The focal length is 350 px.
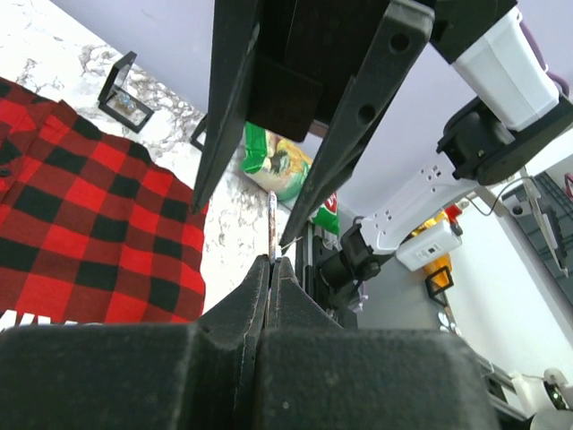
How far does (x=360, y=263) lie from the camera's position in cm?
60.6

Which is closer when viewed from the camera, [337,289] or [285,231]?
[285,231]

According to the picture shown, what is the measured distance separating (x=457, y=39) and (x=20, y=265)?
41.9 centimetres

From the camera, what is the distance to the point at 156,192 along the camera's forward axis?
0.520 metres

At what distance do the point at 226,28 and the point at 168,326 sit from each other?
0.518 feet

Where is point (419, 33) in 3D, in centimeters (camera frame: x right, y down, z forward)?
(5.3, -7.5, 14.1)

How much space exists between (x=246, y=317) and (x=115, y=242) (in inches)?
15.49

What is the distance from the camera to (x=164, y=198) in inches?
20.63

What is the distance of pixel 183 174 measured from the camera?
58.9 cm

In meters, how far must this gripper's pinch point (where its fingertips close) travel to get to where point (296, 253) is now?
0.541

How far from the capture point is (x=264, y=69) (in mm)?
191

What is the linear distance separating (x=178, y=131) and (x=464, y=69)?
49.4 cm

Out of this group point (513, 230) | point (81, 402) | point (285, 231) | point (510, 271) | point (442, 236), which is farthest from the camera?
point (513, 230)

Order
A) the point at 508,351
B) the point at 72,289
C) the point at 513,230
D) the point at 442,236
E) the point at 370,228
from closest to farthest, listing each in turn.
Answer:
the point at 72,289 < the point at 370,228 < the point at 442,236 < the point at 508,351 < the point at 513,230

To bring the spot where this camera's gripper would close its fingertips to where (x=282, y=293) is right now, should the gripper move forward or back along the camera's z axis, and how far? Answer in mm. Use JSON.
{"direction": "back", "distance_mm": 49}

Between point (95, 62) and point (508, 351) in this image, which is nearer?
point (95, 62)

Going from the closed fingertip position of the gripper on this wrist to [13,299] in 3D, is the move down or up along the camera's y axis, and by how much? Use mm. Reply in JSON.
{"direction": "down", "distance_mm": 54}

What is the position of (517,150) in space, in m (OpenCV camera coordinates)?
(0.265, -0.079, 0.402)

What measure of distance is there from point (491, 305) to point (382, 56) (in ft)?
5.691

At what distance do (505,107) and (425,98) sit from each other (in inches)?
17.14

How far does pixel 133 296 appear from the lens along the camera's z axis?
381mm

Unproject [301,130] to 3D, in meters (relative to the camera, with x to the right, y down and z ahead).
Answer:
(0.008, -0.055, 0.219)

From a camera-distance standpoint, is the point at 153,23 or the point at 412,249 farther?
the point at 412,249

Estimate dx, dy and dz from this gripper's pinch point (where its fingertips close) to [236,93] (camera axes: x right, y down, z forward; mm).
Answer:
(-19, -79, 19)

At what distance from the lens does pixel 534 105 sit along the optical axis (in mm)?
363

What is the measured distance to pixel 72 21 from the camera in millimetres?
615

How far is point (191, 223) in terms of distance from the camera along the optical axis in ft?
1.738
